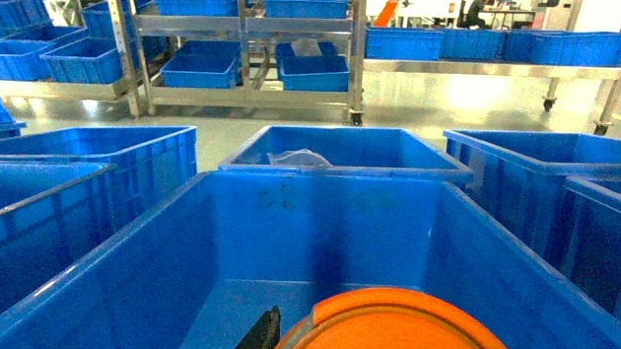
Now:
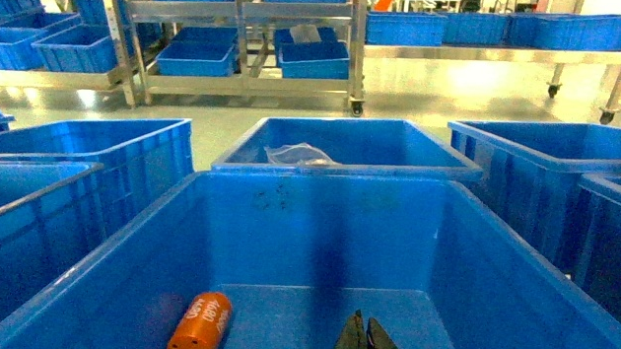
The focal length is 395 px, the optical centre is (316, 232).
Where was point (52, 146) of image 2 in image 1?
[62, 151]
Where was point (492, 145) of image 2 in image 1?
[484, 151]
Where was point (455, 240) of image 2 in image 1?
[447, 235]
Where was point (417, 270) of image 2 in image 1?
[412, 267]
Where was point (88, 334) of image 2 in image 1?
[110, 307]
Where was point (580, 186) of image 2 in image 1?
[565, 188]
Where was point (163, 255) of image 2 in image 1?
[174, 245]
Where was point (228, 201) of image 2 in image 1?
[233, 199]
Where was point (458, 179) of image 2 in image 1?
[451, 180]
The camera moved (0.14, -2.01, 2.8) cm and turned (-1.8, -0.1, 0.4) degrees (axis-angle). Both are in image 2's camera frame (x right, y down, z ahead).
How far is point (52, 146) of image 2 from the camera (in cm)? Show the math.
Match in image 1: (62, 151)
Lens distortion: small
With the camera's turn undone = (62, 151) rotated by (1.8, 0.1, -0.4) degrees = (61, 140)
Disparity in x = 61 - 52 = 9 px, too small to triangulate
Depth ≈ 89.5 cm
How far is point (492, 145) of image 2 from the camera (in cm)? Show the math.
Match in image 1: (484, 151)
Lens distortion: small
With the camera's turn undone = (484, 151) rotated by (1.8, 0.1, -0.4) degrees = (485, 137)
Disparity in y = 137 - 145 = -8 px, too small to triangulate
Depth ≈ 69.0 cm
